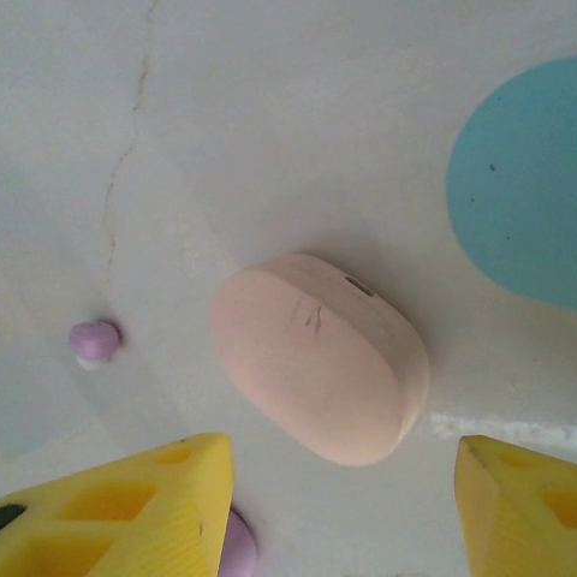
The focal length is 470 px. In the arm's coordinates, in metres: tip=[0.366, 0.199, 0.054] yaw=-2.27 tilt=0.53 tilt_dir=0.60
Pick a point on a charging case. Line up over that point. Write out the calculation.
Charging case: at (325, 357)
Where the gripper would land: (378, 418)
Error right in the picture ≈ -0.014 m
Error up in the picture ≈ 0.012 m
Picture right, in the arm's axes = (cos(yaw), sin(yaw)) = (cos(-2.27), sin(-2.27)) = (-0.644, -0.765)
Picture up, in the arm's axes = (-sin(yaw), cos(yaw)) = (0.765, -0.644)
Move = error right × picture right + error up × picture up = -0.014 × (-0.644, -0.765) + 0.012 × (0.765, -0.644) = (0.018, 0.003) m
Target = tip + move = (0.366, 0.199) + (0.018, 0.003) = (0.384, 0.202) m
Length of the move = √(0.018² + 0.003²) = 0.018 m
Lined up to begin with (within 0.02 m)? 0.018 < 0.02, so yes
